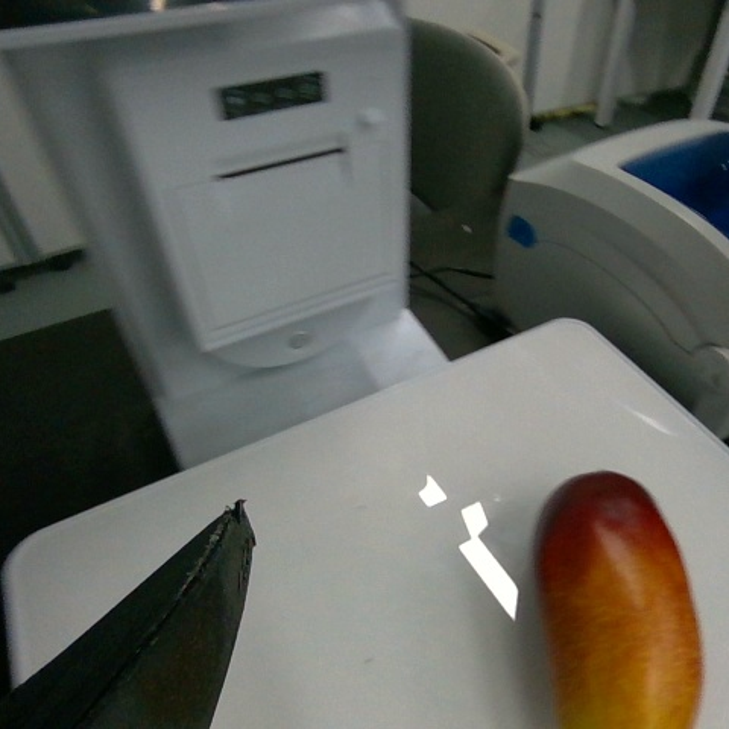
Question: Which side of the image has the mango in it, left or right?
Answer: Right

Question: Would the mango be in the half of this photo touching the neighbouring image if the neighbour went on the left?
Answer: No

